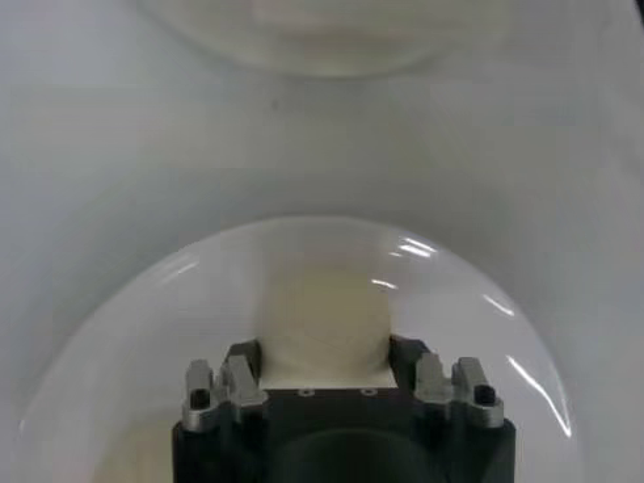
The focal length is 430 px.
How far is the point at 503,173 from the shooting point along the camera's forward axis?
280 mm

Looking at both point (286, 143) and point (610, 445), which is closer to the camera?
point (286, 143)

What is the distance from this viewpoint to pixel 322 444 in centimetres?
13.2

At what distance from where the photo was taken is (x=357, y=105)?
265mm

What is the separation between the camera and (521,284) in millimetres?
279

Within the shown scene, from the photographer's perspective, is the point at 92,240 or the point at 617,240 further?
the point at 617,240

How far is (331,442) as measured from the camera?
132mm

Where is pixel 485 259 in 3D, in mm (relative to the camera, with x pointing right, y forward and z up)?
(103, 275, -11)

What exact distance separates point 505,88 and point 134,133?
23.1cm

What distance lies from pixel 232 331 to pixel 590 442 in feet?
0.804

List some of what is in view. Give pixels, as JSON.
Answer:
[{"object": "baozi", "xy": [324, 322]}]

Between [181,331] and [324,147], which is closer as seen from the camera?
[181,331]

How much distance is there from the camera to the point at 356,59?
10.35 inches

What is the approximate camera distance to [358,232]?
23.1 centimetres

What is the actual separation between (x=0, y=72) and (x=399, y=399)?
262 millimetres

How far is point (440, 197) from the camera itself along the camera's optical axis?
271 mm

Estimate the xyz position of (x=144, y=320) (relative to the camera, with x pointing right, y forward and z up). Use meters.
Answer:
(-0.091, 0.217, -0.041)

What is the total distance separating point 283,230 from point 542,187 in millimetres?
176
